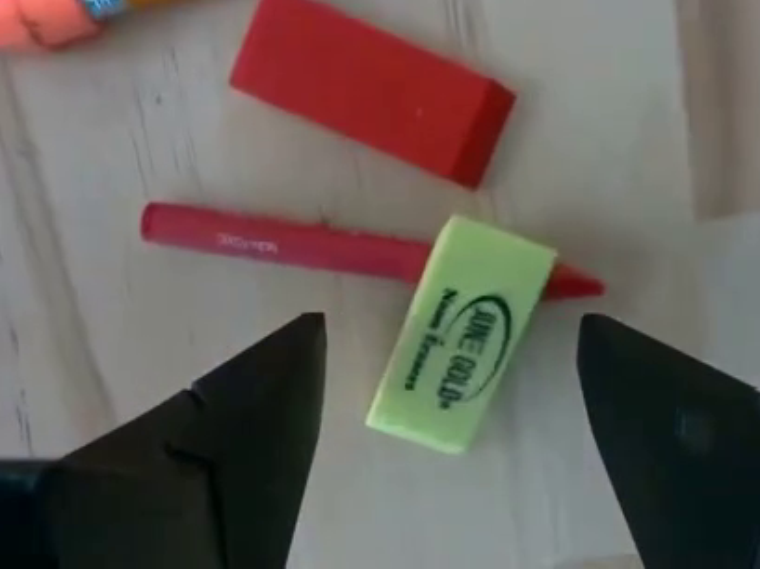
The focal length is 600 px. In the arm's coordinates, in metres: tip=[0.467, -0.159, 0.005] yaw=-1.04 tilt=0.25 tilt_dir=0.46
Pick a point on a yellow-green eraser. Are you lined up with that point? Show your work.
Yellow-green eraser: pixel (459, 331)
Where the gripper would land: (464, 344)
Offset right in the picture ≈ -0.001 m
Offset up in the picture ≈ 0.003 m
Picture right, in the arm's axes = (cos(yaw), sin(yaw)) = (cos(-1.04), sin(-1.04)) = (0.506, -0.862)
Picture up, in the arm's axes = (-sin(yaw), cos(yaw)) = (0.862, 0.506)
Move = offset right × picture right + offset up × picture up = -0.001 × (0.506, -0.862) + 0.003 × (0.862, 0.506) = (0.002, 0.002) m
New position = tip + move = (0.467, -0.159) + (0.002, 0.002) = (0.469, -0.157) m
Distance to move = √(0.002² + 0.002²) = 0.003 m
Lined up (within 0.02 m)? 0.003 < 0.02, so yes
